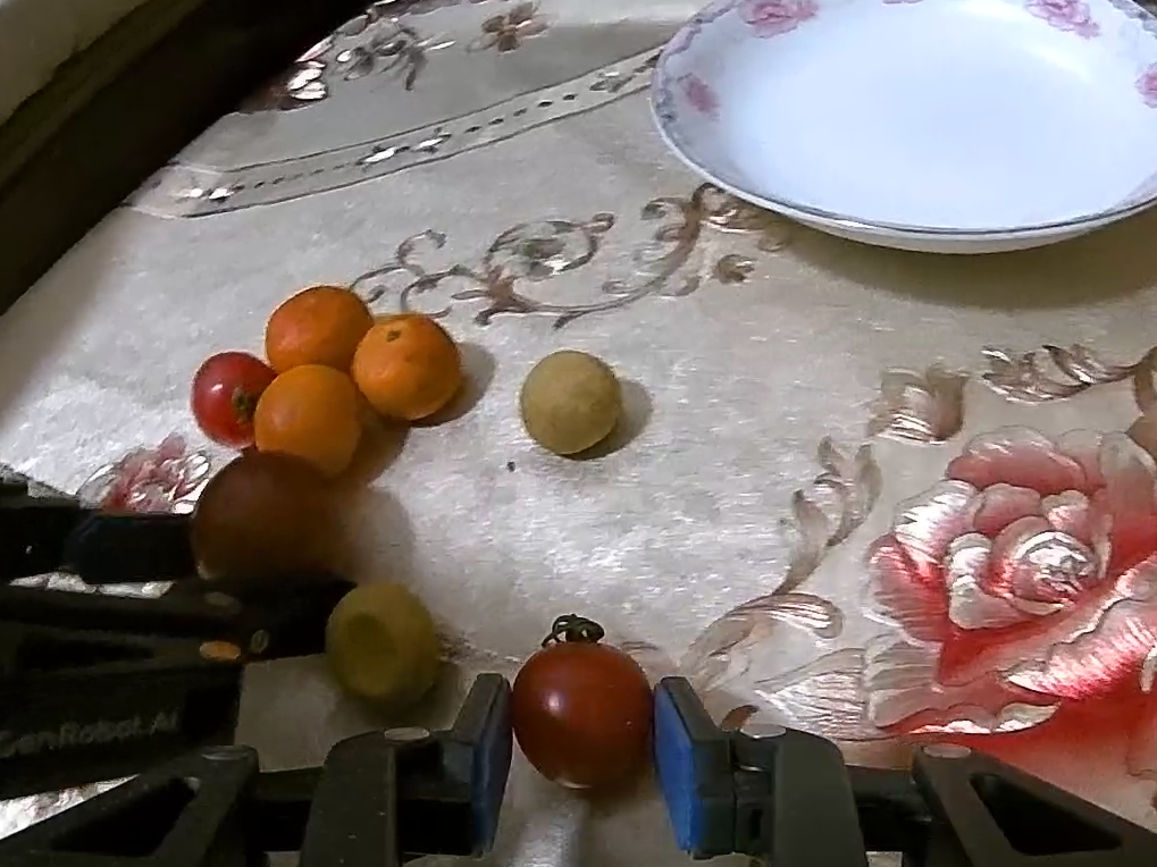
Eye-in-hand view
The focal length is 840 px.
Turn the photo upside down with a half-turn. Is the large dark tomato seen at column 583, row 709 then to the left or right of the small red tomato seen at column 229, row 386?
a: right
b: left
b
Suppose a radar at the camera lens pinged once. Would the echo off the tan round fruit seen at column 570, row 402 arrive before the echo off the large dark tomato seen at column 583, row 709?
a: no
b: yes
a
If you stuck a marker halfway between the tan round fruit seen at column 570, row 402 and the small red tomato seen at column 229, row 386, which side of the marker would the tan round fruit seen at column 570, row 402 be on, right or left?
a: left
b: right
b
If both were the same real size, which would look bigger in the photo: the tan round fruit seen at column 570, row 402 or the large dark tomato seen at column 583, row 709?
a: the tan round fruit
b: the large dark tomato
b
